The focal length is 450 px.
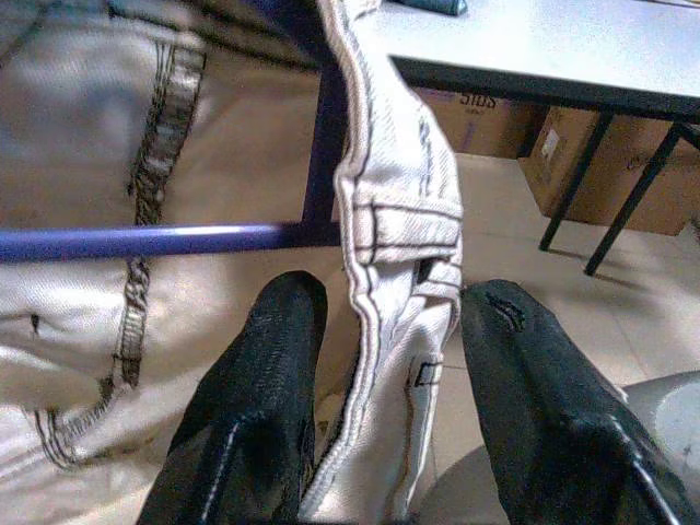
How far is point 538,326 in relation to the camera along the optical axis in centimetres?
7.6

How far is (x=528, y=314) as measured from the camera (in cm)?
8.0

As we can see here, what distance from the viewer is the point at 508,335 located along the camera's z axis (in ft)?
0.251

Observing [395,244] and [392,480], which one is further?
[392,480]

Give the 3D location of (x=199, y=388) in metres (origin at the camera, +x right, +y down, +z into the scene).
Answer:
(-0.024, 0.020, 0.068)

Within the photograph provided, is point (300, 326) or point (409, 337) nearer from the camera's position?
point (300, 326)

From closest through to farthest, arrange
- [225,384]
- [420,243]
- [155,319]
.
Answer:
1. [225,384]
2. [420,243]
3. [155,319]

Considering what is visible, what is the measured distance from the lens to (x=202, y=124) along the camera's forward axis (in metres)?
0.124

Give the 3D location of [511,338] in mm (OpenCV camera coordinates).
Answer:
(27, 13, 75)

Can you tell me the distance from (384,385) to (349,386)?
22 millimetres

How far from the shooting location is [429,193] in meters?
0.096

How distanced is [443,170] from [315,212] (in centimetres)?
3.3

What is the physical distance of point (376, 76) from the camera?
0.251 feet

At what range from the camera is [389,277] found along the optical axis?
89 millimetres

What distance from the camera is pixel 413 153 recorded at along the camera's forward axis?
90 millimetres

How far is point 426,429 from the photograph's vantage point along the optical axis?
4.91 inches

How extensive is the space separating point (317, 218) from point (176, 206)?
0.051 m

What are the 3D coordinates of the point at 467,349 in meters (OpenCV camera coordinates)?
(0.026, 0.020, 0.102)

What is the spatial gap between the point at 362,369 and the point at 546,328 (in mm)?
34

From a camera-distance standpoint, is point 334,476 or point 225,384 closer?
point 225,384

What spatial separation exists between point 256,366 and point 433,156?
0.195 feet

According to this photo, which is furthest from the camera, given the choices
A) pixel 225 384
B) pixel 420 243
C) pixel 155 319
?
pixel 155 319

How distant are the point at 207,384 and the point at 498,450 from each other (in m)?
0.050
